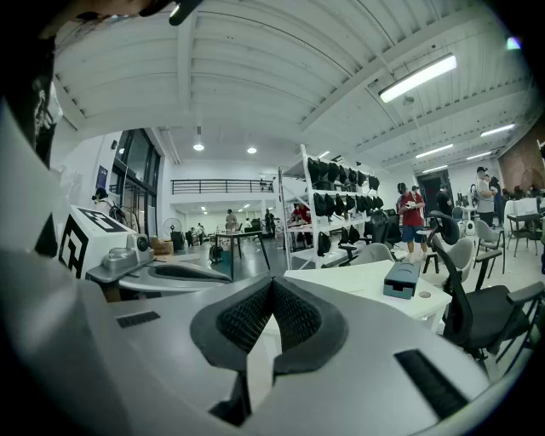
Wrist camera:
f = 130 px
Query: How much more distant than the surface at 331,130 is the surface at 174,256 in m? Number only.
Result: 1.30
Query: How much more distant than the surface at 335,128 is the surface at 360,161 in m? Number only.
Result: 1.28
Query: Looking at this photo, what's the depth of the surface at 181,159 in m? Number only.
Result: 6.07
Query: Give me the depth of the surface at 187,170. I need it in m. Number only.
Result: 6.07
